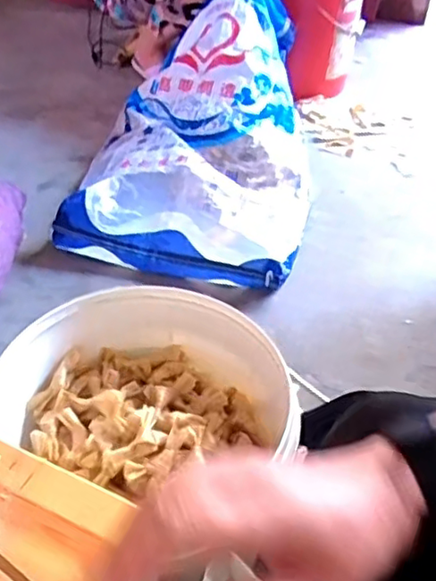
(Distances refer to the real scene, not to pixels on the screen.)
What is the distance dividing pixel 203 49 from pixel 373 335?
797mm

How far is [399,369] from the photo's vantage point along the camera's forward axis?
42.39 inches

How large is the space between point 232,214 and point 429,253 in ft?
1.44

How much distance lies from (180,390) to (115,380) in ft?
0.25

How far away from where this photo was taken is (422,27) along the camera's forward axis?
2129mm

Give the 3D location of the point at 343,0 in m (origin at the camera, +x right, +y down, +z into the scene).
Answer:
(0.314, -0.727, 1.612)

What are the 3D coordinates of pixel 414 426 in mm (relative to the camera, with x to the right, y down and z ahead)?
(149, 104, 476)

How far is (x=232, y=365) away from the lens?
2.345 ft

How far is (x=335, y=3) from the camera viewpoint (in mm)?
1608

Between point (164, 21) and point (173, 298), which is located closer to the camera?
point (173, 298)

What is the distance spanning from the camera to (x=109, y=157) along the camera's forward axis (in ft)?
4.48

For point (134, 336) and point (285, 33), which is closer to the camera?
point (134, 336)

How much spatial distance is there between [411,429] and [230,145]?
1.04 m

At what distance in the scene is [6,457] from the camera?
1.282 ft

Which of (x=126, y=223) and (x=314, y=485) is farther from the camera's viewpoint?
(x=126, y=223)

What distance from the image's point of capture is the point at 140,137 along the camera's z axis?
1405 millimetres

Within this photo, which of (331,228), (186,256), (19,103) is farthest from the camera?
(19,103)

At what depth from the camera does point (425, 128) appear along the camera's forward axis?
5.440 ft

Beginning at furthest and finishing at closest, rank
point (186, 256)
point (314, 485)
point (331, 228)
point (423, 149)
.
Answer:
1. point (423, 149)
2. point (331, 228)
3. point (186, 256)
4. point (314, 485)

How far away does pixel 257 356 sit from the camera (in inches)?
27.01

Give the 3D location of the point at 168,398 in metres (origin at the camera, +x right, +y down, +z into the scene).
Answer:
(-0.054, 0.117, 0.669)

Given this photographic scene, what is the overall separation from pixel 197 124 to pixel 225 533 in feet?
4.18

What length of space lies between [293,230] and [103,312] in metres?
0.66
